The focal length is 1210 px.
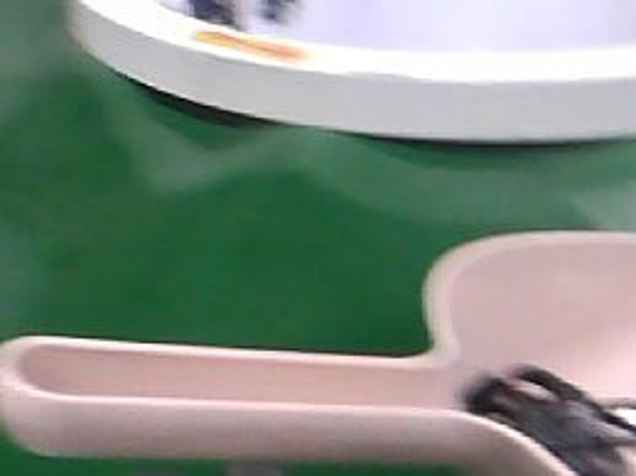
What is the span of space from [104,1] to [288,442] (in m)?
0.526

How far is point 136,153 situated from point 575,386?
31.2 cm

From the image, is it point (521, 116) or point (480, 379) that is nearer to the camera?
point (480, 379)

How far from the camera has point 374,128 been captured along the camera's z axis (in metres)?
0.641

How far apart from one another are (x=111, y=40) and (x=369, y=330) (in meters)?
0.336

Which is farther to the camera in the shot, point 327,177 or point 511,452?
point 327,177

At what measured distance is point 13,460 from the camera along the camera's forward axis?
15.77 inches

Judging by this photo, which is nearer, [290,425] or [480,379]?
[290,425]

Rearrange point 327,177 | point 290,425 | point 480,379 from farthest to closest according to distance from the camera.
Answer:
point 327,177, point 480,379, point 290,425

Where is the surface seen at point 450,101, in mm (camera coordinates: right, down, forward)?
(66, -69, 626)

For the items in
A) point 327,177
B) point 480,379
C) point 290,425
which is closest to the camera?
point 290,425

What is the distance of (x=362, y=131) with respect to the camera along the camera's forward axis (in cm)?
64.4

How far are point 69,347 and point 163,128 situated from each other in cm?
39.3

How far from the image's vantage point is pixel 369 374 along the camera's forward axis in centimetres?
31.6

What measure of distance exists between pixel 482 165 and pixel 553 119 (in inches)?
1.77

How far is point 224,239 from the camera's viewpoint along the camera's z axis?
0.549 meters

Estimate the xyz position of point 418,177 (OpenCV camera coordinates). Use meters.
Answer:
(0.049, -0.029, 0.605)

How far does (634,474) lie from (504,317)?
73mm

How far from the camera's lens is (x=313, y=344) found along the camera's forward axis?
0.470m

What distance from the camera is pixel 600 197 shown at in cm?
58.2

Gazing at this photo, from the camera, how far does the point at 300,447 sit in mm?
290

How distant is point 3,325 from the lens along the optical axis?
1.584 ft

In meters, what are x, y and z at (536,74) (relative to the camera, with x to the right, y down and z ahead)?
(0.108, -0.081, 0.622)
